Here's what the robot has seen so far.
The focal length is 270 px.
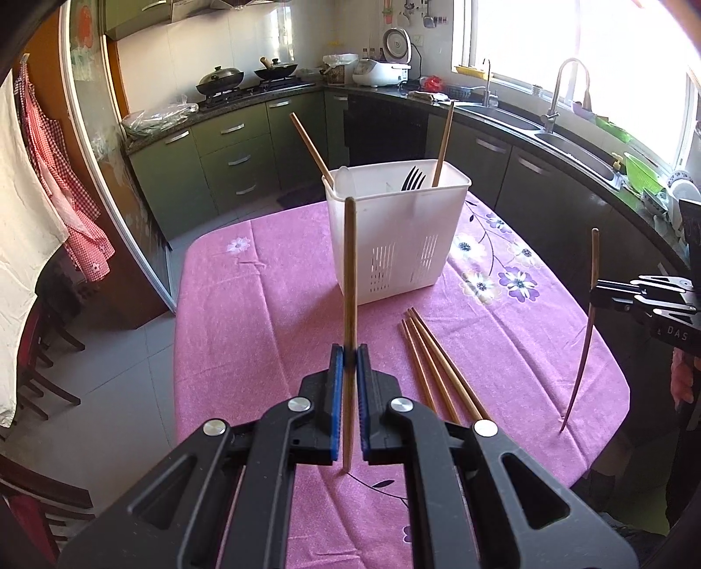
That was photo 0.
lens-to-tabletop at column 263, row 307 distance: 13.5 inches.
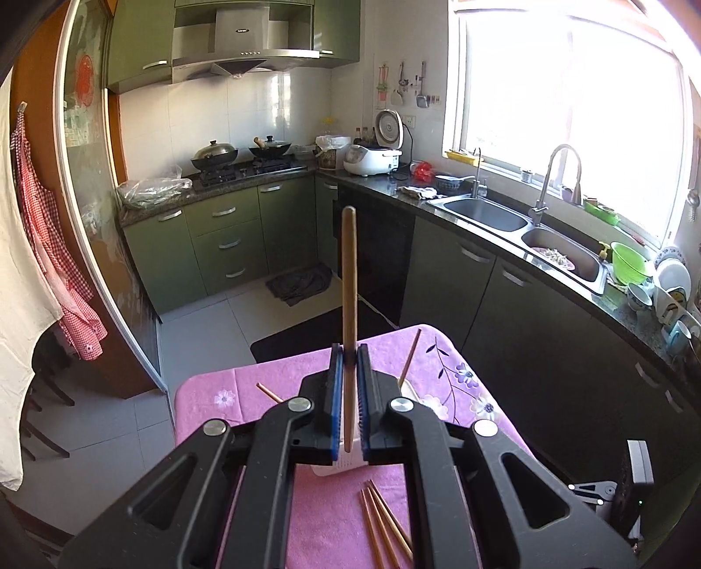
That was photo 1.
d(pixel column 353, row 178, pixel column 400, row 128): 16.6 inches.
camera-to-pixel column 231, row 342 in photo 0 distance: 12.1 inches.
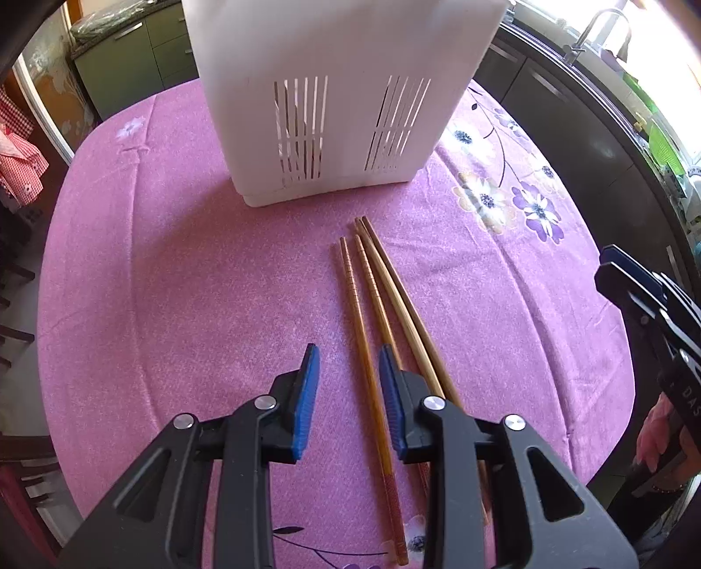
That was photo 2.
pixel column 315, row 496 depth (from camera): 4.7 inches.
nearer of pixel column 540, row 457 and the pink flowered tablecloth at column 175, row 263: Pixel column 540, row 457.
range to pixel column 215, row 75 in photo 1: 51.7 inches.
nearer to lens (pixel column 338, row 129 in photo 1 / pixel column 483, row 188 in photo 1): Pixel column 483, row 188 in photo 1.
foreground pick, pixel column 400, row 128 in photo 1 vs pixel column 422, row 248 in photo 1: Pixel column 422, row 248 in photo 1.
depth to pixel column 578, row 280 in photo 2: 7.6 inches.
